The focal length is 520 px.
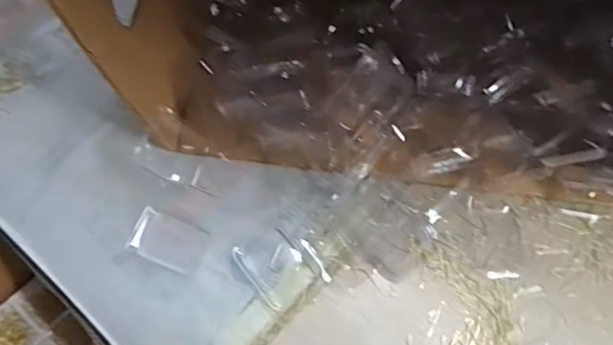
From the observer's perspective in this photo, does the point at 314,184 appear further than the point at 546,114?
Yes

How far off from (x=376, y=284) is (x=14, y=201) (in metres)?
0.40

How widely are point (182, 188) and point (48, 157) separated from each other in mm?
166

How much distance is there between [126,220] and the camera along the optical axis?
56.9 cm

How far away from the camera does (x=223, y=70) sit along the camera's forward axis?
1.813 ft

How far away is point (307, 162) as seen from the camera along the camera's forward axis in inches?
22.68

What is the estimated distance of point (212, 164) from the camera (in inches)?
22.99

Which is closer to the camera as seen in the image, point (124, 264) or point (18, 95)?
point (124, 264)

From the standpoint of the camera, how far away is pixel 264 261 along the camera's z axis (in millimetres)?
540

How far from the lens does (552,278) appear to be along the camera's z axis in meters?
0.52

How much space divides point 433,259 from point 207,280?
23.1 centimetres

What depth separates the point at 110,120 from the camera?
0.61 meters

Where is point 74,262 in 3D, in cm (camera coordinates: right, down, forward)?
(-24.5, 9.5, 55.2)

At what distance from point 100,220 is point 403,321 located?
33.9 centimetres

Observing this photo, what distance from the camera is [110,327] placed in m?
0.53

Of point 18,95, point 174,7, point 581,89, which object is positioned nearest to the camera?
point 581,89

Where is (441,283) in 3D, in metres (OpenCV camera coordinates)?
(0.135, 0.111, 0.522)

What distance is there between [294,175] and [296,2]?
21.7 centimetres

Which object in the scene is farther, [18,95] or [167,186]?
[18,95]

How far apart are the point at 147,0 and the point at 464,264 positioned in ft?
1.34

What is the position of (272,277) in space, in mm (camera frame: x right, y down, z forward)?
(-35, 107, 533)

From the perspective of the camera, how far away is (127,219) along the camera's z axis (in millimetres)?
569

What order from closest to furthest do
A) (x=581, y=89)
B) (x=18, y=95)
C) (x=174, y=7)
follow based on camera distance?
(x=581, y=89) → (x=174, y=7) → (x=18, y=95)
